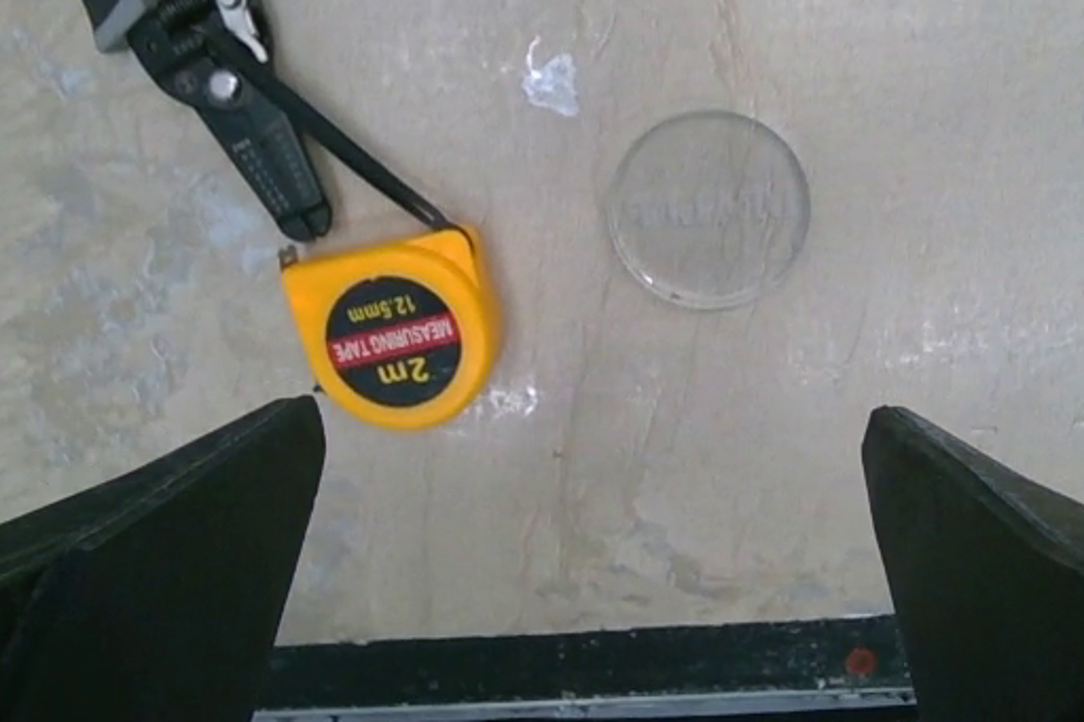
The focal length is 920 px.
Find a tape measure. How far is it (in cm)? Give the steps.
Pixel: (396, 308)
Edges: (303, 345), (498, 320)
Size in pixels = sqrt((498 - 303)^2 + (345 - 320)^2) = 197 px
True size ≈ 5.8 cm
Depth = focal length * true size / size in pixels = 920 * 5.8 / 197 = 27.1 cm
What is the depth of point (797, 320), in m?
0.275
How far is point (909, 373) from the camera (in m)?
0.277
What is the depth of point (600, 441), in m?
0.289
